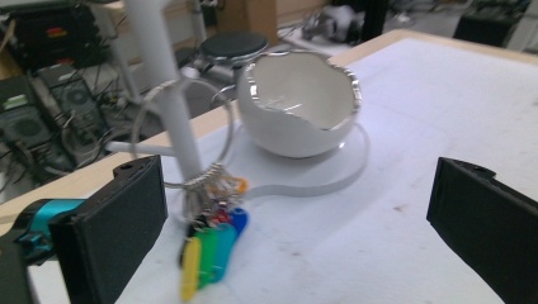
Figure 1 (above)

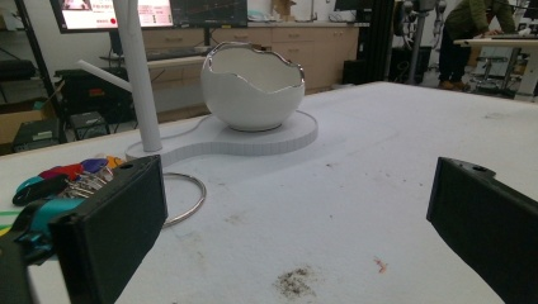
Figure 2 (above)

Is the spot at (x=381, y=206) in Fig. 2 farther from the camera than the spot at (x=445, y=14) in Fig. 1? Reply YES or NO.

NO.

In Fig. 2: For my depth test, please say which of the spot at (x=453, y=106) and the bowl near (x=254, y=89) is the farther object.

The spot at (x=453, y=106).

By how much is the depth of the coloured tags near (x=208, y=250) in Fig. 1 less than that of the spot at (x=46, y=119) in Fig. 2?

122.4 centimetres.

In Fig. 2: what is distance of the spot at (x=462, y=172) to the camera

7.4 centimetres.

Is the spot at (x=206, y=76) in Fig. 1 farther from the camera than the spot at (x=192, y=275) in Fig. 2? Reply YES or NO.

YES.

